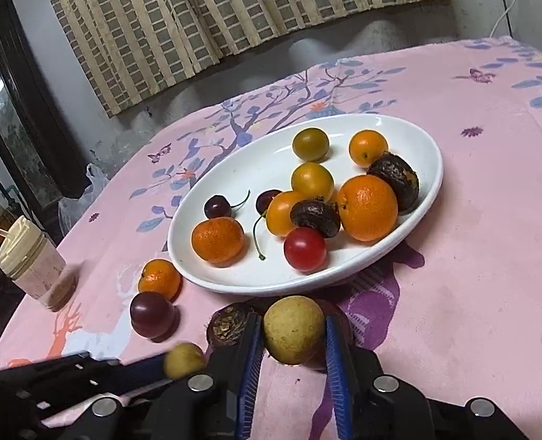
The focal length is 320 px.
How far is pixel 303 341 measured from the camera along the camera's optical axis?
109 mm

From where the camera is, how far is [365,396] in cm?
7.1

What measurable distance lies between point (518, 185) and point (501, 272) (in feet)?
0.296

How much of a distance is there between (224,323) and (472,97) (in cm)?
39.5

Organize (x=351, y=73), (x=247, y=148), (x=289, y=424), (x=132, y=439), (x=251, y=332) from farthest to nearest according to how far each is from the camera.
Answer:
(x=351, y=73)
(x=247, y=148)
(x=289, y=424)
(x=251, y=332)
(x=132, y=439)

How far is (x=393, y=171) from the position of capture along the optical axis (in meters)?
0.211

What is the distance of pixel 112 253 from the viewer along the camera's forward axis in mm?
399

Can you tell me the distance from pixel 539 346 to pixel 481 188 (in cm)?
14.2

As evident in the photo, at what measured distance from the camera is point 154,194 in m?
0.489

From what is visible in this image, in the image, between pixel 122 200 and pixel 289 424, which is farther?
pixel 122 200

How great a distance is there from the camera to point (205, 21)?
0.896 metres

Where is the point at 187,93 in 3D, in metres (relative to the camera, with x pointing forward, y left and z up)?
(1.220, 0.346, 0.520)

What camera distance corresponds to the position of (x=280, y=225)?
0.250m

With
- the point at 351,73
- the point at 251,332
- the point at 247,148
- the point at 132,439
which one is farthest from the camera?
the point at 351,73

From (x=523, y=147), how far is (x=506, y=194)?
0.245ft

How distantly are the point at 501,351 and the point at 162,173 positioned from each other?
0.545m

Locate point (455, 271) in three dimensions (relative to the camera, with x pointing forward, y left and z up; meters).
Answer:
(0.177, -0.116, -0.031)

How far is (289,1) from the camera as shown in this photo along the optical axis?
892 millimetres

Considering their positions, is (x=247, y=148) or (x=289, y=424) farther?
(x=247, y=148)

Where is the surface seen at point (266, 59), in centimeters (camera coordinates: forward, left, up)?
(106.6, 2.3, 58.3)

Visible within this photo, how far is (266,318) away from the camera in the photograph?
4.66 inches

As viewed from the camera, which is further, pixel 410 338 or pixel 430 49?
pixel 430 49

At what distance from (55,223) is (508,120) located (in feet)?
6.815
